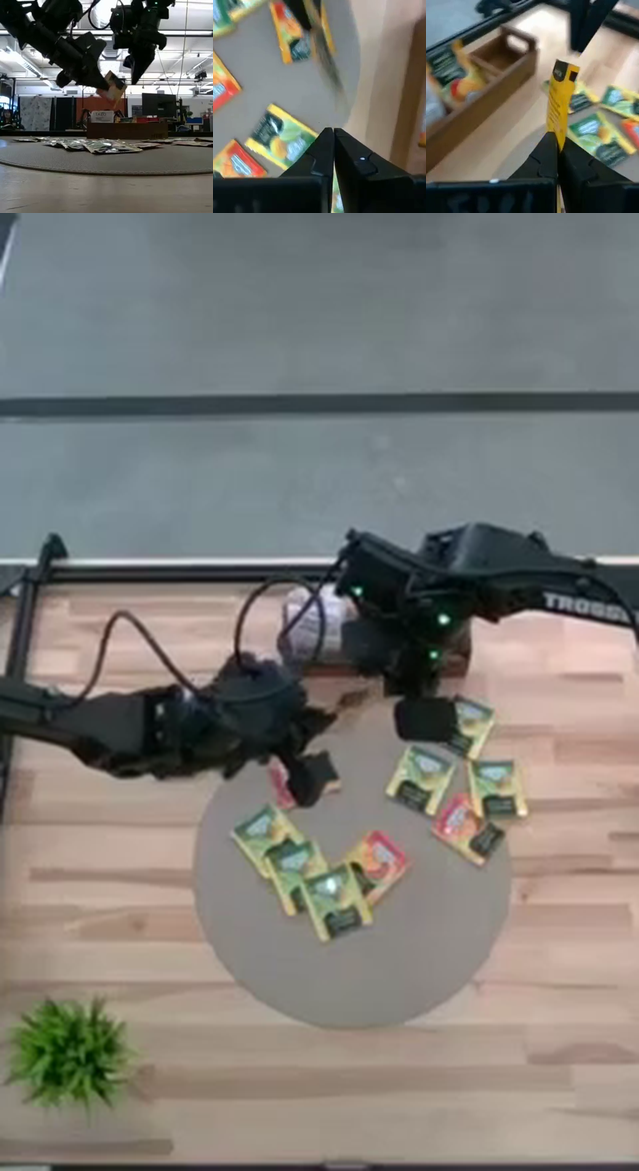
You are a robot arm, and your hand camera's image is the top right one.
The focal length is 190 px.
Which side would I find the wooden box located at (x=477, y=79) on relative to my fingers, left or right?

left

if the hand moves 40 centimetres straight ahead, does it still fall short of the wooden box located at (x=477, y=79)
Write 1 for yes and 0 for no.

0

